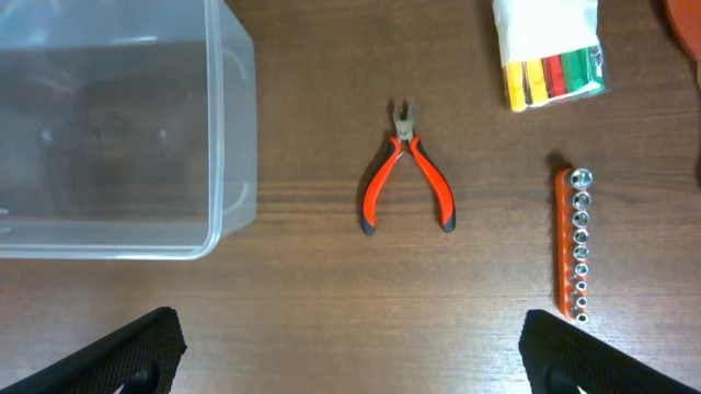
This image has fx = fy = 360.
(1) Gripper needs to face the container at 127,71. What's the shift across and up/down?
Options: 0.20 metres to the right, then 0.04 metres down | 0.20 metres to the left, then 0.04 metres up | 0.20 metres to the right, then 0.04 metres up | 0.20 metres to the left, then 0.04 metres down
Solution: 0.20 metres to the left, then 0.04 metres up
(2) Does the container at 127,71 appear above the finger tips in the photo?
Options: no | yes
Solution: yes
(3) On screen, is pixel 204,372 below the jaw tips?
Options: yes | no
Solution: yes
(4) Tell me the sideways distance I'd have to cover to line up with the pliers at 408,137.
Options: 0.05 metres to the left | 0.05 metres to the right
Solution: 0.05 metres to the right
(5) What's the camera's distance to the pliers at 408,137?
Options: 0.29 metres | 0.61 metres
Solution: 0.29 metres
